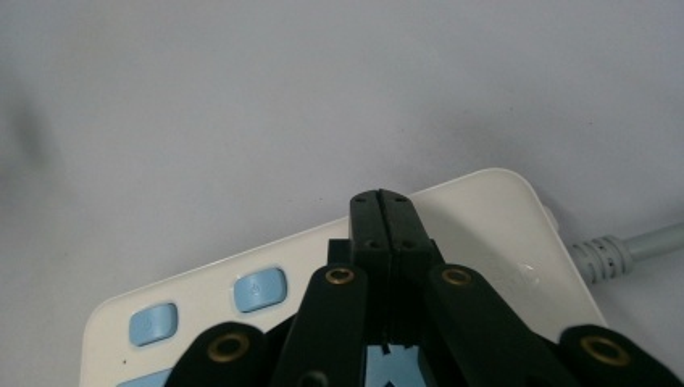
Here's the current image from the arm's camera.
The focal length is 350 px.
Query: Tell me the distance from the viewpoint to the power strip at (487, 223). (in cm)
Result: 10.1 cm
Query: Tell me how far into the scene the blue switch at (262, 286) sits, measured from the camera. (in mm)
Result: 115 mm
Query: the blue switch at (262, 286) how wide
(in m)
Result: 0.011 m
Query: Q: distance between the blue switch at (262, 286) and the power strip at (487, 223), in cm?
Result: 7.3 cm
